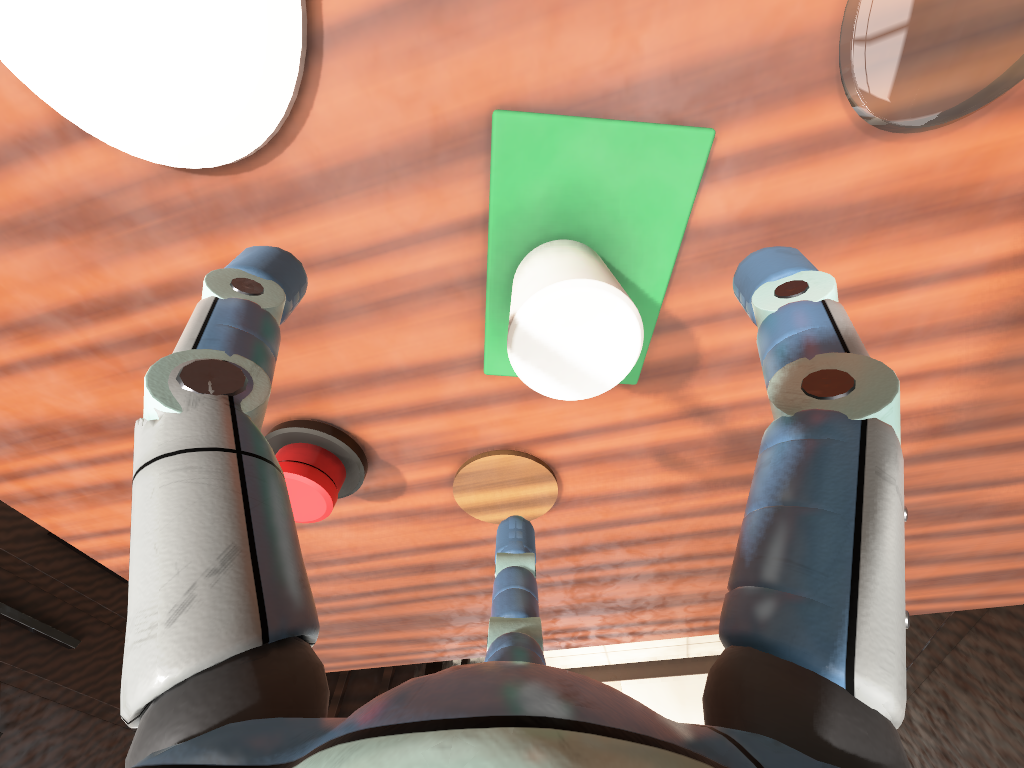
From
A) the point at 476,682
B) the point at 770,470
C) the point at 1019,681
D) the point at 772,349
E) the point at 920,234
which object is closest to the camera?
the point at 476,682

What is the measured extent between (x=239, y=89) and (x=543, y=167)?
0.17 meters

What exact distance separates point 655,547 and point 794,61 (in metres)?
0.45

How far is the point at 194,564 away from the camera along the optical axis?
47 millimetres

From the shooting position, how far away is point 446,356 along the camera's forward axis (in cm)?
31.1

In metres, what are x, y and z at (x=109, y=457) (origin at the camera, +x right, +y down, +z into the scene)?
(-0.410, 0.075, 0.384)

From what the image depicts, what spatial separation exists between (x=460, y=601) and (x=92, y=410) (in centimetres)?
46.8

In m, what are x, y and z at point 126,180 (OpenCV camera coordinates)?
(-0.246, -0.130, 0.241)

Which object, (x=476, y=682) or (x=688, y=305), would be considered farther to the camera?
(x=688, y=305)

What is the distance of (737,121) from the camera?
0.22 meters

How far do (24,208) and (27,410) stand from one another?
213 mm

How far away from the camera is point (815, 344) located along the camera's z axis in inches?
2.86

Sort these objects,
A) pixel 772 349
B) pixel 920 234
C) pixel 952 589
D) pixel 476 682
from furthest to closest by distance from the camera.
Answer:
pixel 952 589
pixel 920 234
pixel 772 349
pixel 476 682

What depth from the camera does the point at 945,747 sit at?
1.01 meters

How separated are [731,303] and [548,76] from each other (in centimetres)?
19.6

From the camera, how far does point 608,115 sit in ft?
0.72

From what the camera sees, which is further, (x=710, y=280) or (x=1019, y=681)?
(x=1019, y=681)

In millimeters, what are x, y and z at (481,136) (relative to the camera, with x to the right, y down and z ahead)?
(-18, -148, 225)

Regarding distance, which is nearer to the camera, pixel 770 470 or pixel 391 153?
pixel 770 470

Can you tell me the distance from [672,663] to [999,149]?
2.99 metres

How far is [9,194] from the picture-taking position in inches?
9.69

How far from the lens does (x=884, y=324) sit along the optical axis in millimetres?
290

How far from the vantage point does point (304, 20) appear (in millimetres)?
193
